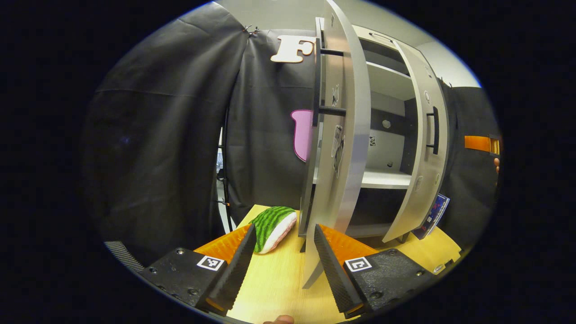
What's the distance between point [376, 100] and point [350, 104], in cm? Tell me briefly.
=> Approximately 63.6 cm.
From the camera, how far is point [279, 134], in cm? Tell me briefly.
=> Approximately 67.5 cm.
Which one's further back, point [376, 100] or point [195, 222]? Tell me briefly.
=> Farther: point [376, 100]
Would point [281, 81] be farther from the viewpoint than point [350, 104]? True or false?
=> true
